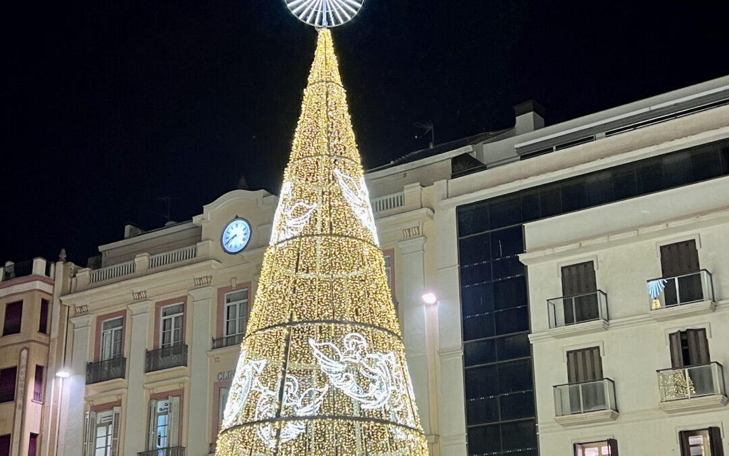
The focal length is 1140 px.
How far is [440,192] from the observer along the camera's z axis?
37.2 meters

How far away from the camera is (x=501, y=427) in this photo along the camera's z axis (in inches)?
1318

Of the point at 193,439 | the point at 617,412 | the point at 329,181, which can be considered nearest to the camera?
the point at 329,181

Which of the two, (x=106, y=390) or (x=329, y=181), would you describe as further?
(x=106, y=390)

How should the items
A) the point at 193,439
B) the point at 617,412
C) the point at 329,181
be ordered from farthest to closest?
the point at 193,439 > the point at 617,412 > the point at 329,181

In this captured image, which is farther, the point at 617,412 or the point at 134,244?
the point at 134,244

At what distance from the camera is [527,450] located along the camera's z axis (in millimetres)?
32844

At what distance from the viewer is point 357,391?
906 inches

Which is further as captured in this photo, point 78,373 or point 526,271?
point 78,373

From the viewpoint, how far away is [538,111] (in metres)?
40.4

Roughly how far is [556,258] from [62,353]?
19562 millimetres

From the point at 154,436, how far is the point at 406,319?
33.9 ft

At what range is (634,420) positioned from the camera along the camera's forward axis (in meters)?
31.6

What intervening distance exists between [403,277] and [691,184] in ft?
31.1

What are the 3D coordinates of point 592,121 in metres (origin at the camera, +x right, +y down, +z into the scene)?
(7.40, -3.44, 37.12)

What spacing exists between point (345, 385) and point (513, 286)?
1284cm

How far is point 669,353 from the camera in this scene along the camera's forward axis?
31609 mm

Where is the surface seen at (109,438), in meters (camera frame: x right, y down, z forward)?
(-9.10, 7.50, 40.72)

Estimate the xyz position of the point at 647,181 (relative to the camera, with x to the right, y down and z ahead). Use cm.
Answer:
(832, -137, 3359)

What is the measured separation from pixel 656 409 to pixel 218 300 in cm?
1623

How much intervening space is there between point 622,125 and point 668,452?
36.0 feet

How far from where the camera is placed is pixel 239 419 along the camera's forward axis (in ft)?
75.5

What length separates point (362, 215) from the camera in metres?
24.2
